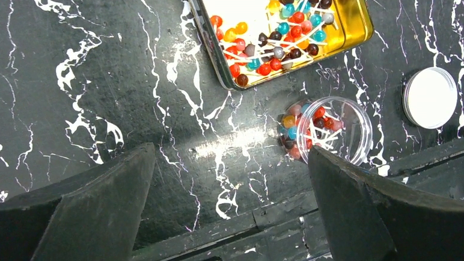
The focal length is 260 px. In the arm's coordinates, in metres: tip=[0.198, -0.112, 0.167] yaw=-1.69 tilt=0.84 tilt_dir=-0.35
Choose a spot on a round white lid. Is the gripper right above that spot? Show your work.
Round white lid: pixel (431, 92)
Where the gripper would land: (199, 126)
Offset right in the picture ~ 0.325 m
Offset up in the picture ~ 0.042 m
Picture right, in the arm's axes = (cos(yaw), sin(yaw)) = (cos(-1.69), sin(-1.69)) = (-0.119, -0.993)
Picture up, in the arm's axes = (-sin(yaw), cos(yaw)) = (0.993, -0.119)
Move = offset right * picture right + offset up * picture up = 0.325 * (-0.119, -0.993) + 0.042 * (0.993, -0.119) = (0.003, -0.328) m
Goal = tip + move = (0.198, -0.112) + (0.003, -0.328) = (0.201, -0.440) m
Distance to move = sqrt(0.003**2 + (-0.328)**2) = 0.328 m
Lined up (within 0.02 m)? 0.328 >= 0.02, so no
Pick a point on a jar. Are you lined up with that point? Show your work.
Jar: pixel (326, 122)
Where the gripper would land: (199, 126)
Offset right in the picture ~ 0.153 m
Offset up in the picture ~ 0.002 m
Picture right, in the arm's axes = (cos(yaw), sin(yaw)) = (cos(-1.69), sin(-1.69)) = (-0.119, -0.993)
Picture up, in the arm's axes = (-sin(yaw), cos(yaw)) = (0.993, -0.119)
Move = offset right * picture right + offset up * picture up = 0.153 * (-0.119, -0.993) + 0.002 * (0.993, -0.119) = (-0.016, -0.152) m
Goal = tip + move = (0.198, -0.112) + (-0.016, -0.152) = (0.182, -0.264) m
Distance to move = sqrt((-0.016)**2 + (-0.152)**2) = 0.153 m
Lined up (within 0.02 m)? 0.153 >= 0.02, so no
